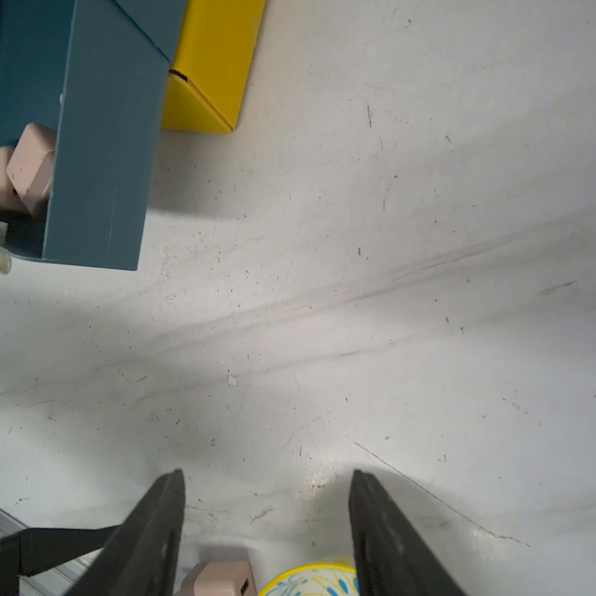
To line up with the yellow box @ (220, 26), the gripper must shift left.
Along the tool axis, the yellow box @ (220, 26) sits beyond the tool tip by 0.21 meters.
